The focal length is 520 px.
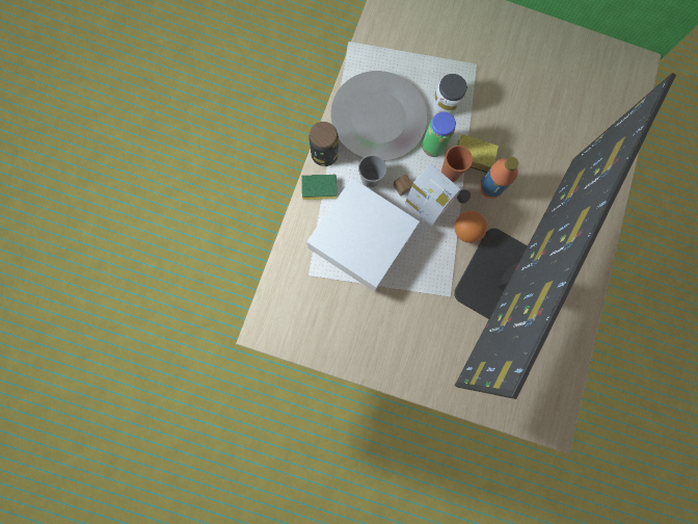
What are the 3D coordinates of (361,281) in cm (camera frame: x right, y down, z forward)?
(3.3, 4.7, 126.3)

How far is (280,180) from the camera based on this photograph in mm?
2216

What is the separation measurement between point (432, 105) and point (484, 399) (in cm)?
78.4

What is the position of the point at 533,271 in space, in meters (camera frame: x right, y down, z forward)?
(0.365, 0.020, 1.001)

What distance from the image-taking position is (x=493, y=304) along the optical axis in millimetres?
1287

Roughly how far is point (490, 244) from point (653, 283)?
1.285 metres

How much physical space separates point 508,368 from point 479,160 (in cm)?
67.1

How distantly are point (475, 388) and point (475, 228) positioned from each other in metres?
0.449

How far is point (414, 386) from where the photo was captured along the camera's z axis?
1.255 meters

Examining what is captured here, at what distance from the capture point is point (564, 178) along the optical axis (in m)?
1.192

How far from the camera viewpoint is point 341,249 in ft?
4.057

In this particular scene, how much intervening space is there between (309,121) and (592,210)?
5.321ft

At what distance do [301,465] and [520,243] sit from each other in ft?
4.069

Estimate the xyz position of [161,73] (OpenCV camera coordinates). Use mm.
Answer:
(-808, -816, 2297)

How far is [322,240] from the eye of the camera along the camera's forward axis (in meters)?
1.239

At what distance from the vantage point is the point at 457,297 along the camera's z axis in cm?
128.8

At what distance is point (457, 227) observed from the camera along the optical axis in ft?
4.188

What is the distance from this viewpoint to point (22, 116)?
88.35 inches

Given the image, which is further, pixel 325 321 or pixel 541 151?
pixel 541 151
